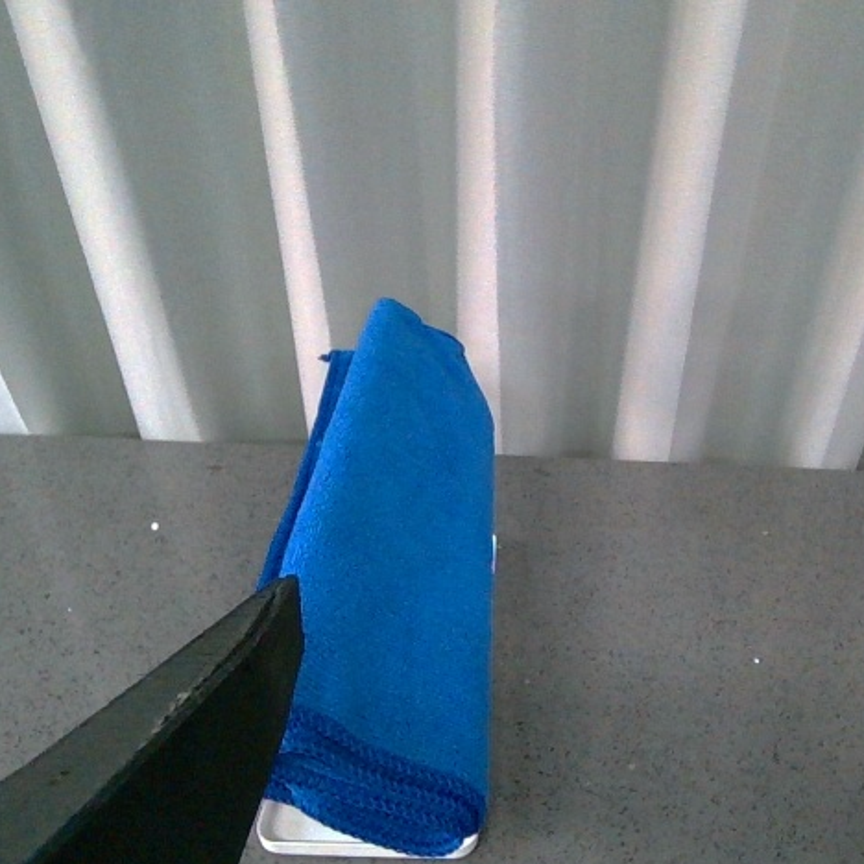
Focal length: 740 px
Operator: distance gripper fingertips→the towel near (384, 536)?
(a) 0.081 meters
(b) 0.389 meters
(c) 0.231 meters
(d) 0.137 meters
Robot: (c) 0.231 meters
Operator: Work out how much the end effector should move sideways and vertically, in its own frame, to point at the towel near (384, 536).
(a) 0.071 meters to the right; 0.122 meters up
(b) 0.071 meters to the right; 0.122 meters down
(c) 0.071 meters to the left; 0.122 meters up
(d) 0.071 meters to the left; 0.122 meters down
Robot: (d) 0.071 meters to the left; 0.122 meters down
